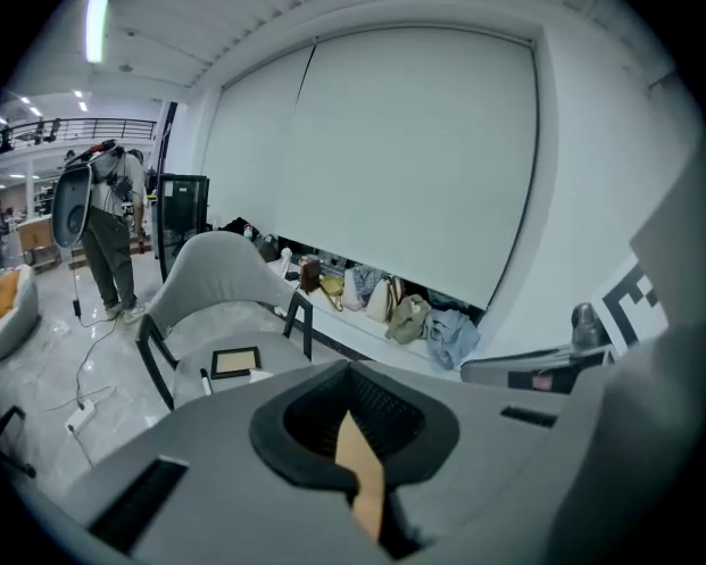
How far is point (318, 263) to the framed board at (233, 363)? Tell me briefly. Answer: My estimate is 0.826 meters.
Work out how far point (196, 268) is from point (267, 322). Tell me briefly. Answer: I'd say 0.928 meters.
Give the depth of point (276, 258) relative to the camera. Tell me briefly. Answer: 1.475 meters from the camera.
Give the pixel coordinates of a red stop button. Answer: There isn't a red stop button in this view.
